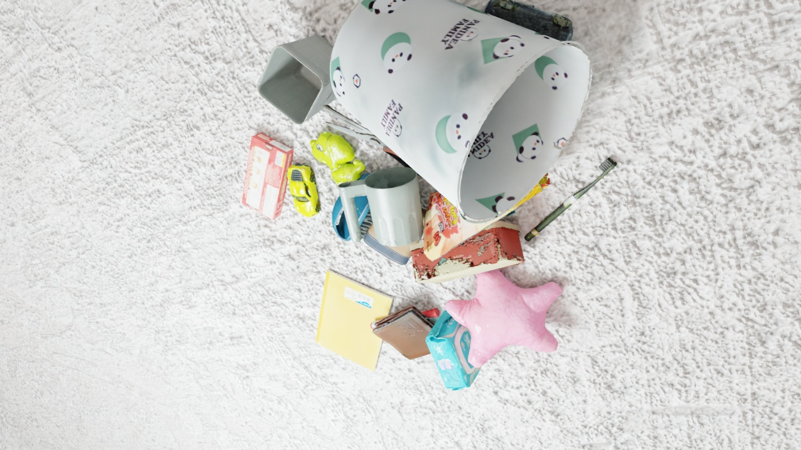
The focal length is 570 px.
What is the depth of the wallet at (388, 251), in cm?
98.8
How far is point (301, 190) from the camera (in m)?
1.018
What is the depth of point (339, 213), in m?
0.944
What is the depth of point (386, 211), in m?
0.862
